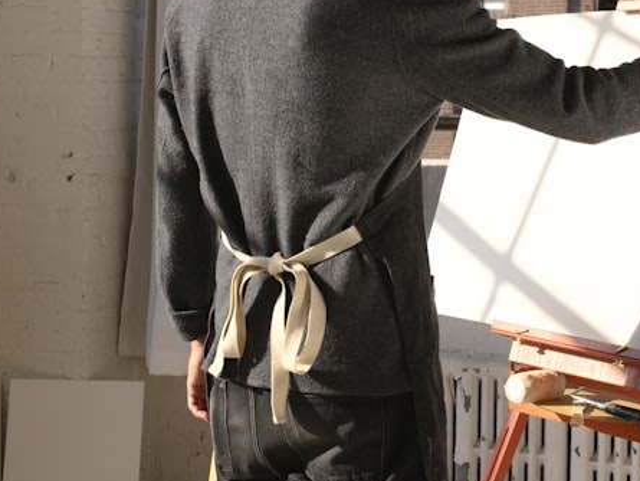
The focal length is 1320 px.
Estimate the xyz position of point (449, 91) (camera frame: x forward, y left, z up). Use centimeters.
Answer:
(157, -15, 18)

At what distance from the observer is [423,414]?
5.42 feet

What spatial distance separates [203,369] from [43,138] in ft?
6.02

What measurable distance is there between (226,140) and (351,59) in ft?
0.74

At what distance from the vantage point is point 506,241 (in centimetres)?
237

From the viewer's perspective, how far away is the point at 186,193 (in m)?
1.90

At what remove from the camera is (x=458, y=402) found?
10.9 ft

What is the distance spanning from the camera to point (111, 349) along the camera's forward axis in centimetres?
373

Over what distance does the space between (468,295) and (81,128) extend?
1.54m

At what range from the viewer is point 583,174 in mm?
2320

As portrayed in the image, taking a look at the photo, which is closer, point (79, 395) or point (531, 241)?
point (531, 241)

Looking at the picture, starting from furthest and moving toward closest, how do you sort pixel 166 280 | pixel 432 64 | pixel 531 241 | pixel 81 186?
pixel 81 186 → pixel 531 241 → pixel 166 280 → pixel 432 64

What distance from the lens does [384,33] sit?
1547mm

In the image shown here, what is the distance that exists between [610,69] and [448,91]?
0.23 meters

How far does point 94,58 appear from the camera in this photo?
3589 mm

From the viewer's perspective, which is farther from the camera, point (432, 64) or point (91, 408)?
point (91, 408)

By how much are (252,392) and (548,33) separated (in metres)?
1.08

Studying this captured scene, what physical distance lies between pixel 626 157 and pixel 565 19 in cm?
34

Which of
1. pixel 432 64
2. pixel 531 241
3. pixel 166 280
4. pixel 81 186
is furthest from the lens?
pixel 81 186

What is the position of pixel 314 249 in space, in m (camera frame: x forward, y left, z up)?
(1.64, 0.01, -0.01)

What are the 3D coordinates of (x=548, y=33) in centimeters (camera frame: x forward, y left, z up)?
(247, -43, 39)

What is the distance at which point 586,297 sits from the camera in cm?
223
